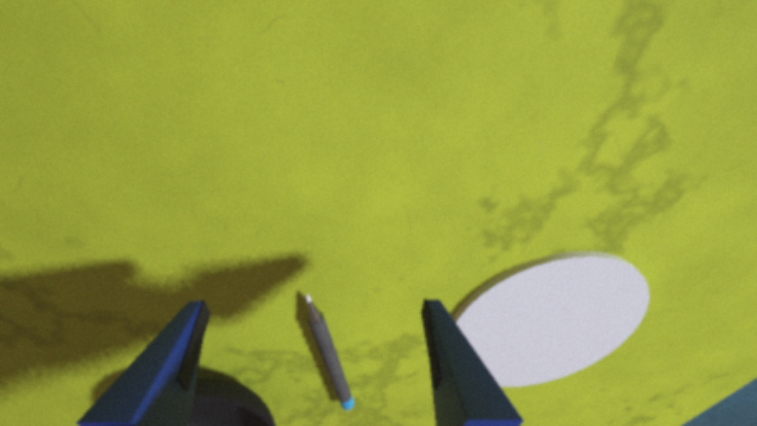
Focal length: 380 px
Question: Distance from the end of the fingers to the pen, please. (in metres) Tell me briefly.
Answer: Around 0.076 m to the pen.

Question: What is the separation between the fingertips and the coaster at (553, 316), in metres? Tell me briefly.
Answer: About 0.134 m.

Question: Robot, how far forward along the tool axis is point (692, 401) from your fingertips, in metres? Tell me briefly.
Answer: Estimated 0.037 m.

